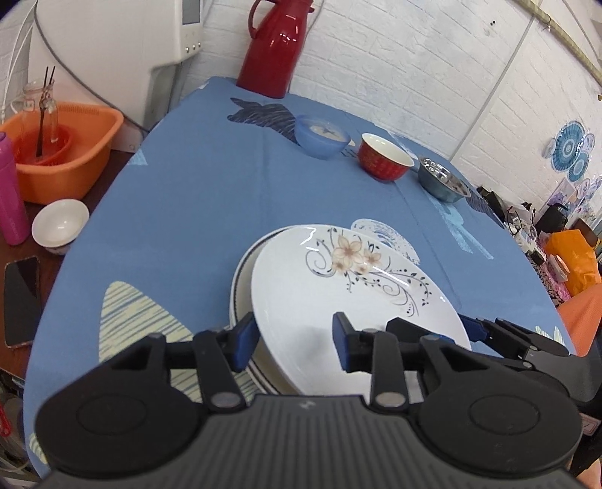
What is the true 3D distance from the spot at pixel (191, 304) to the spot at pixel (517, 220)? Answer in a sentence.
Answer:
The spot at pixel (517, 220) lies at a distance from the spot at pixel (191, 304) of about 1307 mm.
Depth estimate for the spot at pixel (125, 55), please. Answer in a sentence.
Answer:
The range from the camera to the spot at pixel (125, 55) is 394 mm.
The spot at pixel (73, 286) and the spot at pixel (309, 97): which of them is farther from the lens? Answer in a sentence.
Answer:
Of the spot at pixel (73, 286) and the spot at pixel (309, 97), the more distant from the viewpoint is the spot at pixel (309, 97).
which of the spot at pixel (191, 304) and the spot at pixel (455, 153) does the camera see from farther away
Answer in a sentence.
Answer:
As for the spot at pixel (191, 304) and the spot at pixel (455, 153), the farther away is the spot at pixel (455, 153).
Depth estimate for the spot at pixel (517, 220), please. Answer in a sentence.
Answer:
Looking through the camera, the spot at pixel (517, 220) is about 1001 mm away.
